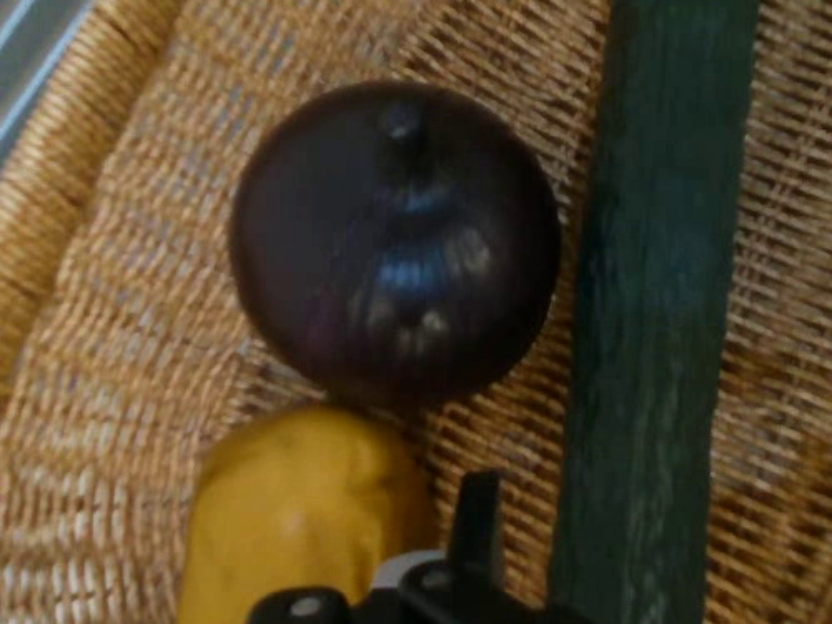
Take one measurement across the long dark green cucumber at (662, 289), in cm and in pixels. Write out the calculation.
True size: about 3.6 cm
Edge pixels: (578, 282), (727, 296)
Size in the image = sqrt((727 - 578)^2 + (296 - 282)^2) = 150 px
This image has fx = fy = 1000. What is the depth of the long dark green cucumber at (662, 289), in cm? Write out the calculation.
Distance = focal length * true size / size in the image = 1000 * 3.6 / 150 = 24.0 cm
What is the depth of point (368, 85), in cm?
24.1
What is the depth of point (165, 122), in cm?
27.3
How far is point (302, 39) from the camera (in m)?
0.294
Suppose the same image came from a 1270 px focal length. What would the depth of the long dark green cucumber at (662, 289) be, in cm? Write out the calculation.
Distance = focal length * true size / size in the image = 1270 * 3.6 / 150 = 30.5 cm
